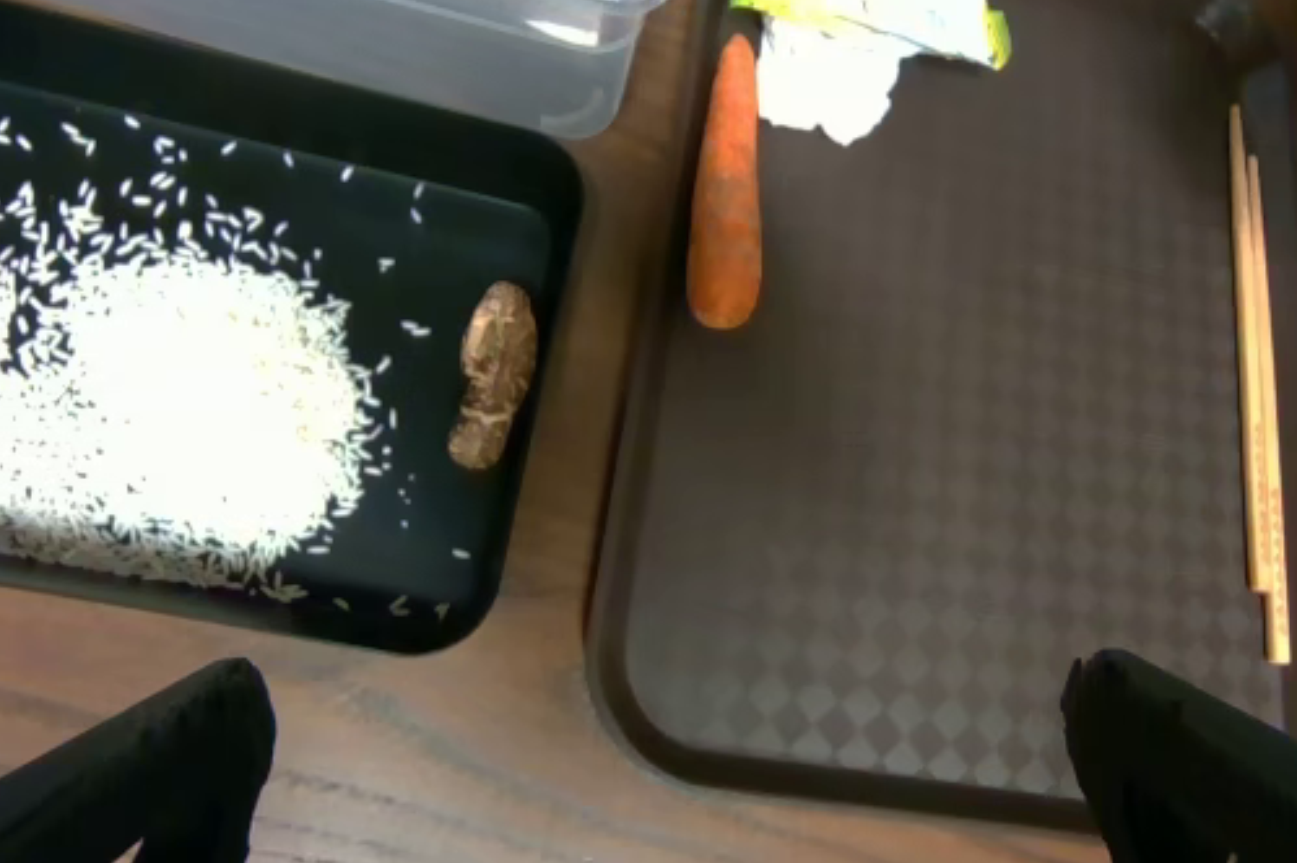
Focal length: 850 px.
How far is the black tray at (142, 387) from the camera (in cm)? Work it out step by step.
Real size ≈ 20.0 cm
Edge pixels: (96, 600), (215, 56)
Size in pixels = √((215 - 96)² + (600 - 56)²) = 557 px
Depth = focal length · real size / size in pixels = 850 · 20.0 / 557 = 30.5 cm
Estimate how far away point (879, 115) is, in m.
0.377
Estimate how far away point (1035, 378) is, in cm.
36.1
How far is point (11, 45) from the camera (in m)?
0.311
